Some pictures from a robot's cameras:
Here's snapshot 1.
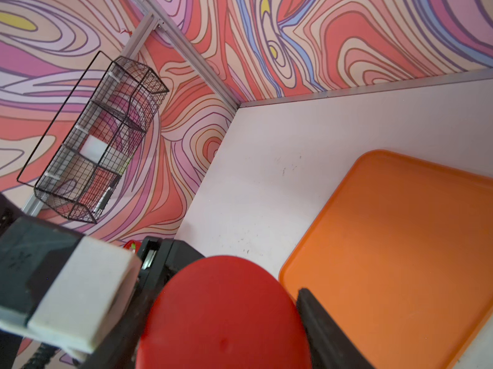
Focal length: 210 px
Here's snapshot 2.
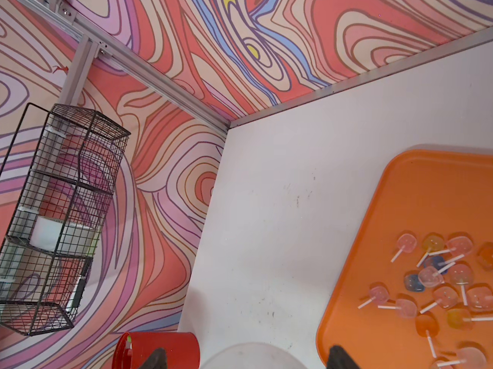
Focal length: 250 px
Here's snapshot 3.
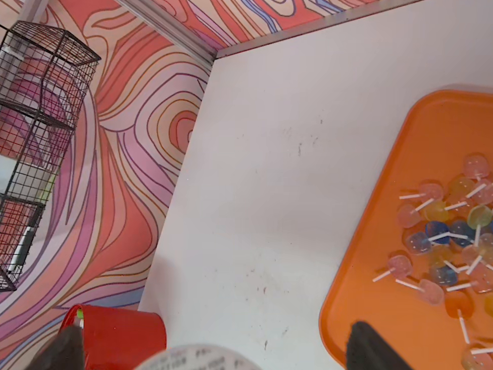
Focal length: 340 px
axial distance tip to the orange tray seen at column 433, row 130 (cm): 29.6
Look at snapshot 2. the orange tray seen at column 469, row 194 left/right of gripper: right
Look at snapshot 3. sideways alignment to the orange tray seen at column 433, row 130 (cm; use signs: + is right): +24.3
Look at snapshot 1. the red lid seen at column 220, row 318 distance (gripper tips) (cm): 1.8
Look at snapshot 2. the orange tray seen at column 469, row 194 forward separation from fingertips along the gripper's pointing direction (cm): 22.4
